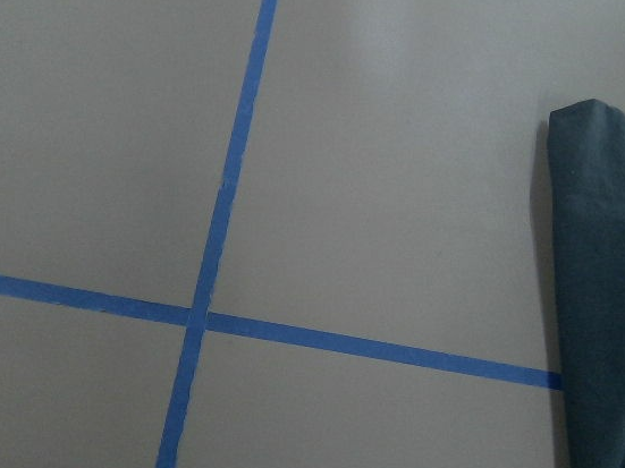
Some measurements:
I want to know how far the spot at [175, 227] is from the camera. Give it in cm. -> 29.8 cm
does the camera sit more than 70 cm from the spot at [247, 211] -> Nope
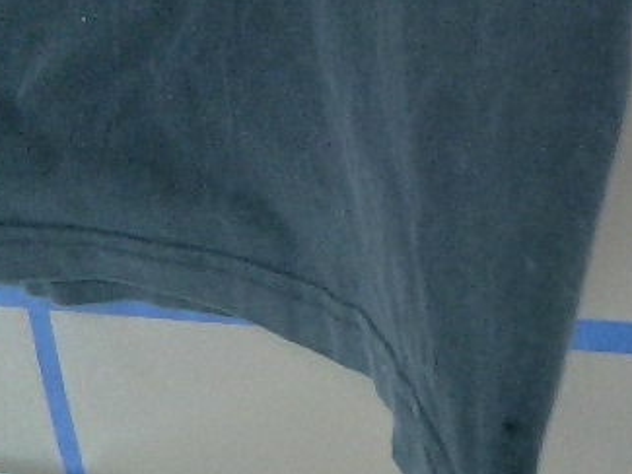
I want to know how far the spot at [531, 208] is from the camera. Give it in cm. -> 23.7 cm
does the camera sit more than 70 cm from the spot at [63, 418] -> Nope
